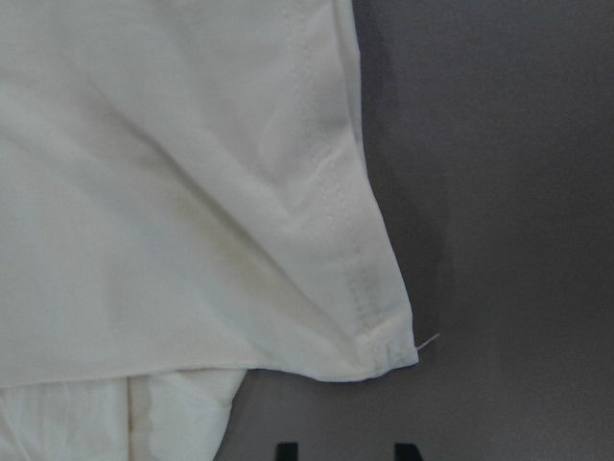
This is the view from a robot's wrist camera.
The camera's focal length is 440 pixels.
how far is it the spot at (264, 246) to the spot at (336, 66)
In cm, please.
Around 7.2 centimetres.
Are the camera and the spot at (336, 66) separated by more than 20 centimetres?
No.
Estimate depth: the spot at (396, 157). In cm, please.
Around 17.1 centimetres.
